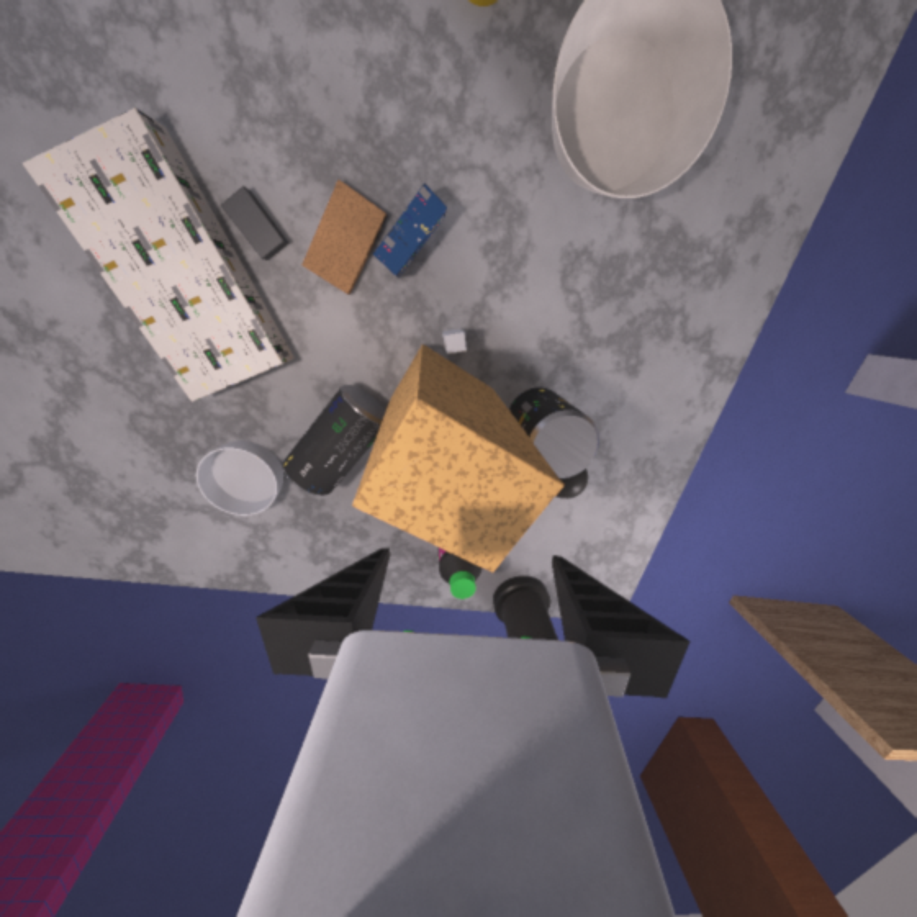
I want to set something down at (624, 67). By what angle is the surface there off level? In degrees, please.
0

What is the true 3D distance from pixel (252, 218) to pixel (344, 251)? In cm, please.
8.6

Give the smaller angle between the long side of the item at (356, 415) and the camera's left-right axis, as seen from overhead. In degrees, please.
48

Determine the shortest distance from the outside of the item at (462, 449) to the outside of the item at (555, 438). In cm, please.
2.9

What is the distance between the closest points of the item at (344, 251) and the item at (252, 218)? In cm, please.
2.1

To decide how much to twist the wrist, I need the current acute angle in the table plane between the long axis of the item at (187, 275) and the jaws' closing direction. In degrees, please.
68

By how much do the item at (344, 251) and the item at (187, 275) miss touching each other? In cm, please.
5.8

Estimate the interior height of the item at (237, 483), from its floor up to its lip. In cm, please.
2.7

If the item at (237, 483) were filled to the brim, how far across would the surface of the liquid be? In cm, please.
8.7

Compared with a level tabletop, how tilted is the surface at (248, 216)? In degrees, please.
0

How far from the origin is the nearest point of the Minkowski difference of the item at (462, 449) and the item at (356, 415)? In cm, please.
1.2

